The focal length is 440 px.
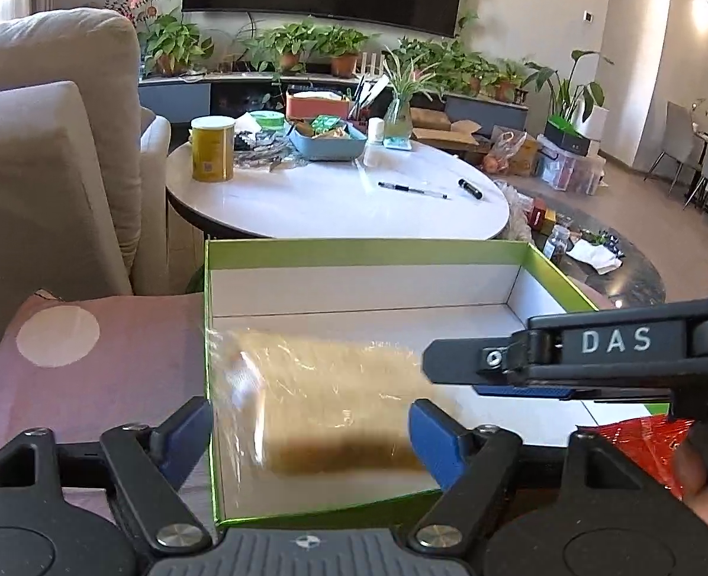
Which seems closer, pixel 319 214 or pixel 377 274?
pixel 377 274

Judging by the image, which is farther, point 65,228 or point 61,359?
point 65,228

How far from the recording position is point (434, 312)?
1.228ft

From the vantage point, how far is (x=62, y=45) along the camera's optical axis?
29.7 cm

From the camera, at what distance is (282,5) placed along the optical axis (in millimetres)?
1967

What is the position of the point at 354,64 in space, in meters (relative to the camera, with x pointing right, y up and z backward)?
(0.025, 1.184, -2.155)

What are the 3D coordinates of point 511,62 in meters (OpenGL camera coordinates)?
(1.082, 1.497, -2.568)

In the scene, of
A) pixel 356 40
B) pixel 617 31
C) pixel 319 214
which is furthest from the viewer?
pixel 617 31

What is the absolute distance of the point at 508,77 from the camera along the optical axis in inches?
98.25

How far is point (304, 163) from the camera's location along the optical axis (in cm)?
93.8

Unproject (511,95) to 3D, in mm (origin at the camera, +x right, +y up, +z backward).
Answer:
(1034, 1230, -2548)

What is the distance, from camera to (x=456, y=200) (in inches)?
34.84

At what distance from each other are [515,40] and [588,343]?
311.7 cm

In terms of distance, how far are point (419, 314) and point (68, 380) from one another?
0.274m

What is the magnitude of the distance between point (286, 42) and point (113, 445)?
228.5cm

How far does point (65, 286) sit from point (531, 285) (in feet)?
1.523

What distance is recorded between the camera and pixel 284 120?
1039mm

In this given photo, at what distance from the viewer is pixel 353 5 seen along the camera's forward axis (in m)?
2.082

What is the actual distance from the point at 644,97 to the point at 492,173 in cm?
237.9

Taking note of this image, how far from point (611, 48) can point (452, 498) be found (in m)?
4.253

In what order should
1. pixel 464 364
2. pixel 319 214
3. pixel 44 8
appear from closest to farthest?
pixel 464 364 → pixel 319 214 → pixel 44 8

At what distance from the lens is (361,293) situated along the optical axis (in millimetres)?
346

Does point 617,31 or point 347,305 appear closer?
point 347,305
